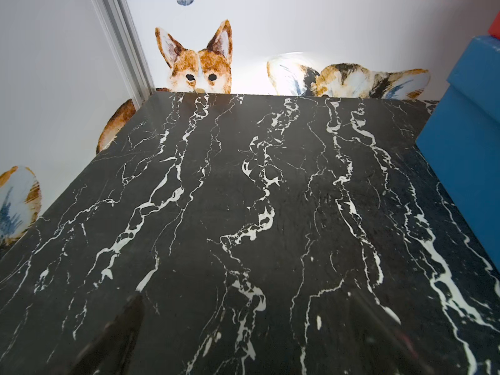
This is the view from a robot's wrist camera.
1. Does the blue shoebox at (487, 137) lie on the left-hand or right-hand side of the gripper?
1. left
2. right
2. right
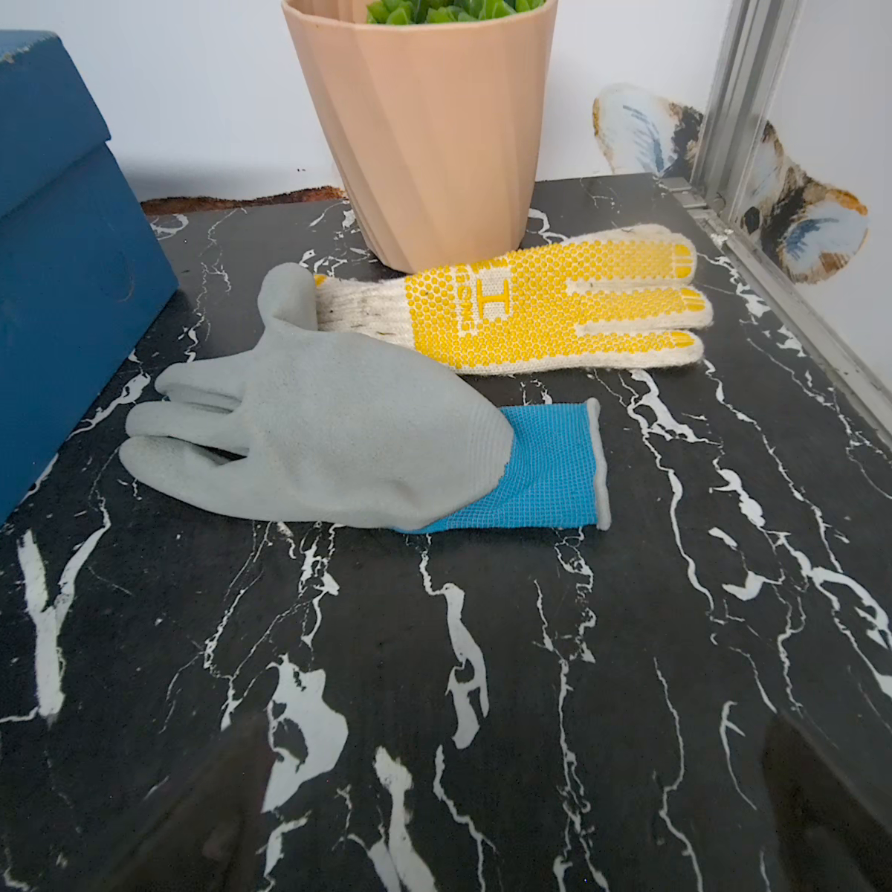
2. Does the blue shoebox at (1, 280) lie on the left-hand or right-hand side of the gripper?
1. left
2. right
1. left
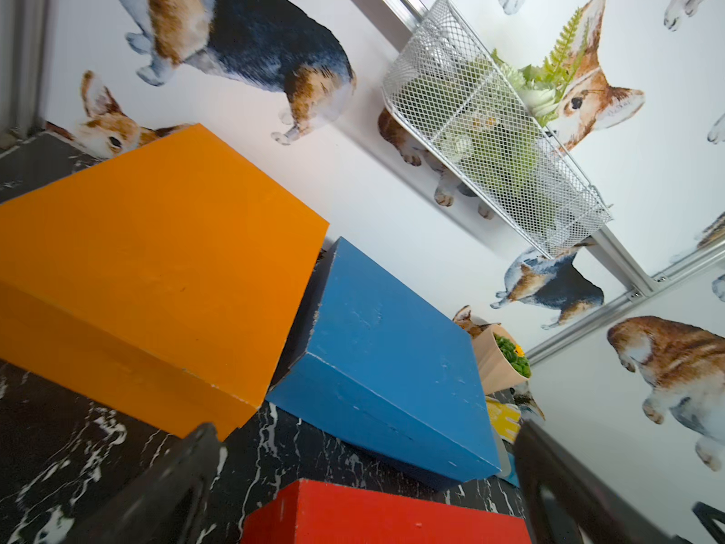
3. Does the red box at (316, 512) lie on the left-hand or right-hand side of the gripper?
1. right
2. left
2. left
